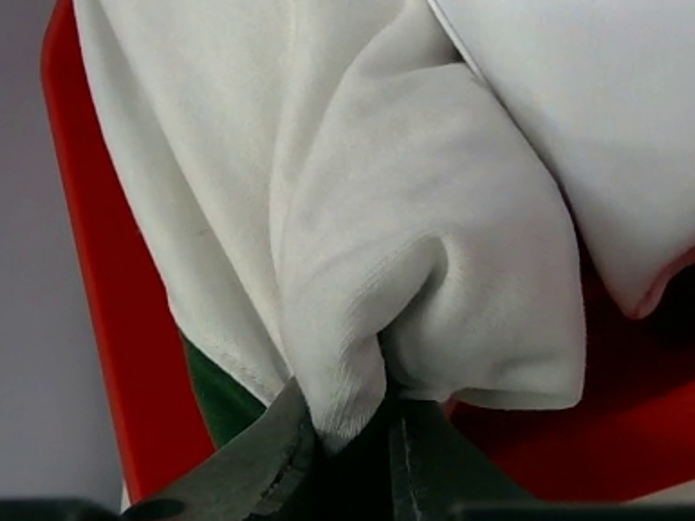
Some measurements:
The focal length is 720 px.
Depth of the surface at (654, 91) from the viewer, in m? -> 0.113 m
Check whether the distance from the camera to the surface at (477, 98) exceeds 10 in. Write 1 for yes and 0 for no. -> 0
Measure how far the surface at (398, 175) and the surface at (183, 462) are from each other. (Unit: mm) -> 194 mm
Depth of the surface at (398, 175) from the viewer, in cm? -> 12.5 cm
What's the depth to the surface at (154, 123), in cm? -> 17.6 cm
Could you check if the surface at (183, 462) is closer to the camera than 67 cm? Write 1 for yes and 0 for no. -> 1
